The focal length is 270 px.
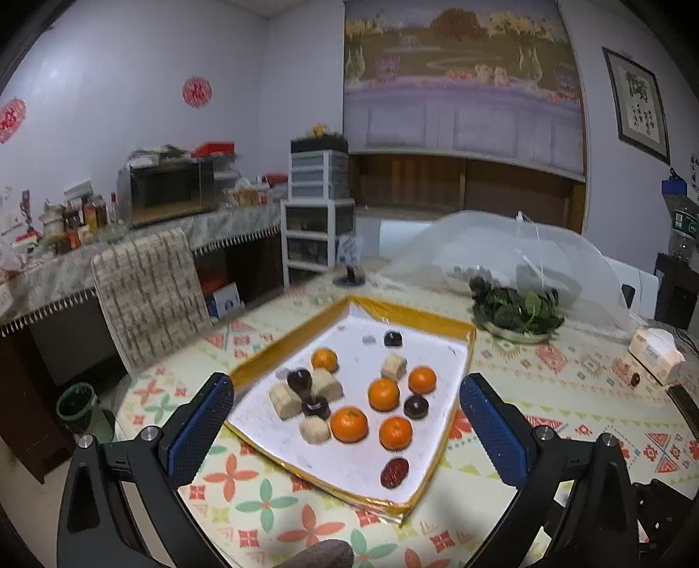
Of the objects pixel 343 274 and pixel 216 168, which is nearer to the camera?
pixel 343 274

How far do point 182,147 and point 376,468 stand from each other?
6.489 feet

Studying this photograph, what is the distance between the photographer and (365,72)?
131.2 centimetres

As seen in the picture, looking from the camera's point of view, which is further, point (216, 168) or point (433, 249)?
point (216, 168)

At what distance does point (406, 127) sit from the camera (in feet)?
4.466

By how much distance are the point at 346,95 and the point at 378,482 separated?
1.963 meters

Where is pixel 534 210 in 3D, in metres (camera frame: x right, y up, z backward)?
(1.133, 0.520, -1.275)

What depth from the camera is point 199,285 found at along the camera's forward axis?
0.929m

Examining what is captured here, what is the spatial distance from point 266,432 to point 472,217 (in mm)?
653

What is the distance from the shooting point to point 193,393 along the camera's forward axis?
0.947 ft

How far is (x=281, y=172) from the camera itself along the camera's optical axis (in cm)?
189.4

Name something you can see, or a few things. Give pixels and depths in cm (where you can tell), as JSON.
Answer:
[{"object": "mesh cover", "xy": [503, 249]}, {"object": "tray", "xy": [406, 315], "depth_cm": 44.2}, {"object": "table", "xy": [567, 393], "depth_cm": 27.2}]

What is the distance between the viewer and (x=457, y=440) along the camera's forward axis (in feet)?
0.782

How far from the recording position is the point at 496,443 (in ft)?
0.238

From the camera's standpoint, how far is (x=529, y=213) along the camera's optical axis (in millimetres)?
1299

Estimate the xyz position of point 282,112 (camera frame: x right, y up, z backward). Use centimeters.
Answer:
(-51.3, 144.1, -169.7)

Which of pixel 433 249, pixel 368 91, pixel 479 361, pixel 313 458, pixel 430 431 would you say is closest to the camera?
pixel 313 458

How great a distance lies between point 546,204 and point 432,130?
0.818 metres
